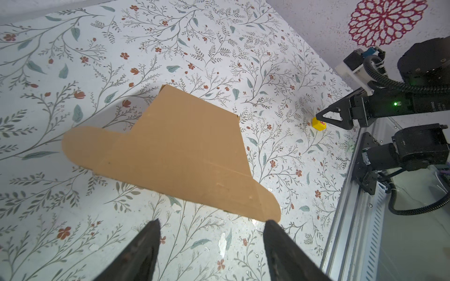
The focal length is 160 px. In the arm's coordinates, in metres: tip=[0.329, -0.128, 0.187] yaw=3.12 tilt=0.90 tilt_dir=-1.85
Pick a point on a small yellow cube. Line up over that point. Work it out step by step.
Small yellow cube: at (319, 125)
Going straight down, the gripper lands at: (179, 215)
Gap right in the picture ≈ 0.359 m
Gap up in the picture ≈ 0.205 m
Picture right, in the arm's axes = (cos(yaw), sin(yaw)) = (cos(3.12), sin(3.12)) = (-1.000, 0.022)
Picture up, in the arm's axes = (-sin(yaw), cos(yaw)) = (-0.022, -1.000)
Move = gap right × picture right + gap up × picture up = 0.359 × (-1.000, 0.022) + 0.205 × (-0.022, -1.000) = (-0.364, -0.197) m
Target = tip + move = (0.329, -0.128) + (-0.364, -0.197) = (-0.035, -0.325) m
Distance to move = √((-0.364)² + (-0.197)²) = 0.414 m
Lined up before the move (within 0.02 m)? 0.414 ≥ 0.02, so no
